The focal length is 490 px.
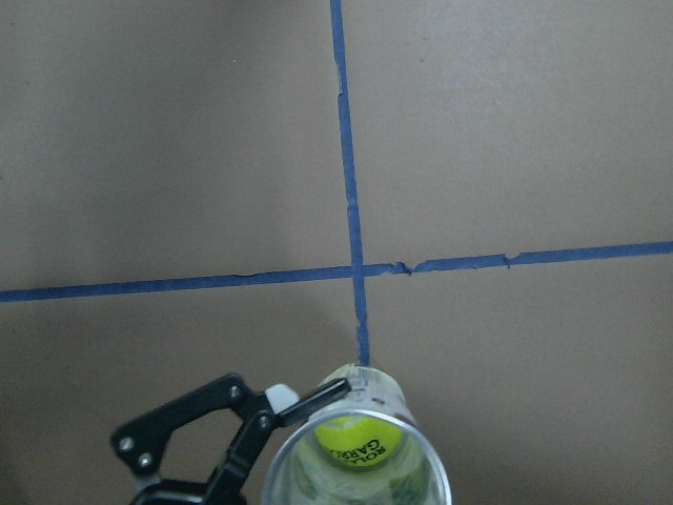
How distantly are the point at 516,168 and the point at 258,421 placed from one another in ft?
1.065

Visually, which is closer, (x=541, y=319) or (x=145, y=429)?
(x=145, y=429)

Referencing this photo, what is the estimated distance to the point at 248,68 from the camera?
450 mm

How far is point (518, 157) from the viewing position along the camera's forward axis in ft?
1.399

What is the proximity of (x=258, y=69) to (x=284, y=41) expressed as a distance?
0.036 m

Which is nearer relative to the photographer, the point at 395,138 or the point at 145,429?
the point at 145,429

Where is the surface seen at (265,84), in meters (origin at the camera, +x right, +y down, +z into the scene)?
(-0.066, -0.153, 0.447)

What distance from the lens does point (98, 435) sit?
41.4 cm

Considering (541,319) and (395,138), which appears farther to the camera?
(395,138)

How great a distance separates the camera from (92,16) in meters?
0.465

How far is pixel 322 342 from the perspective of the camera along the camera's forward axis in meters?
0.414

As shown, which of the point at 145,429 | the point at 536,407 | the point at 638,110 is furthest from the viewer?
the point at 638,110

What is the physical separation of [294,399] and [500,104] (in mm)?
340

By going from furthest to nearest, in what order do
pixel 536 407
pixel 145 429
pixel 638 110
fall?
pixel 638 110 > pixel 536 407 > pixel 145 429

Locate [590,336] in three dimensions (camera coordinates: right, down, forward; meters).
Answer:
(0.210, 0.071, 0.404)

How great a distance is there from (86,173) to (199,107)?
0.390 feet

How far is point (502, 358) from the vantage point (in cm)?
40.5

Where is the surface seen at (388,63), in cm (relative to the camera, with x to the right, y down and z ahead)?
(4.6, -17.1, 44.4)

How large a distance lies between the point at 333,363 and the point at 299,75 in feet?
0.856

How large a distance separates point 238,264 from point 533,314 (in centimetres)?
25.6

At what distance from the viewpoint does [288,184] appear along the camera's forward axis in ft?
1.424

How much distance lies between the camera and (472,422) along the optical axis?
1.312 ft

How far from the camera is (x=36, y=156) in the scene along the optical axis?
0.450 m
